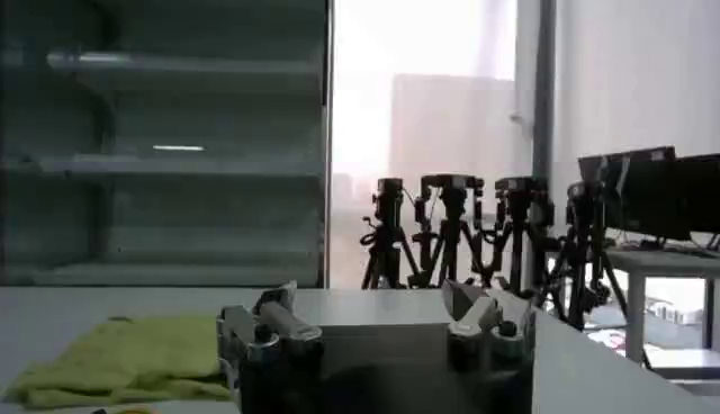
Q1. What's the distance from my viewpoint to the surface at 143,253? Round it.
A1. 1.5 m.

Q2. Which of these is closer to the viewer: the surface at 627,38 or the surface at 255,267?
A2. The surface at 255,267.

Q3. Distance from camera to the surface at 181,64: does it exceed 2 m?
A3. No.

